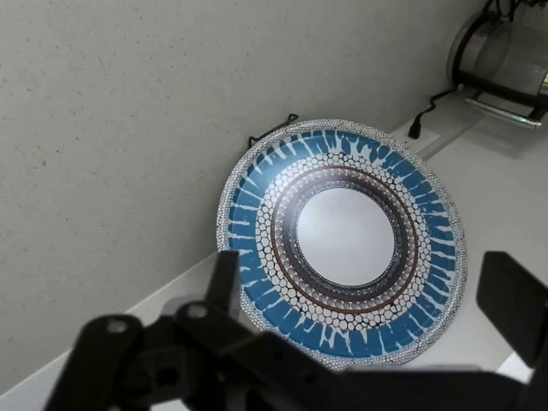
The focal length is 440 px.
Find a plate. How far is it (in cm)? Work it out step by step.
Pixel: (339, 223)
Edges: (228, 179), (458, 305)
Apparent size = sqrt((458 - 228)^2 + (305 - 179)^2) = 262 px
Actual size ≈ 42.3 cm
Depth = focal length * actual size / apparent size = 440 * 42.3 / 262 = 71.0 cm
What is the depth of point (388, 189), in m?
0.797
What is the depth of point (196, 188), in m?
0.722
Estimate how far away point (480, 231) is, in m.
0.874
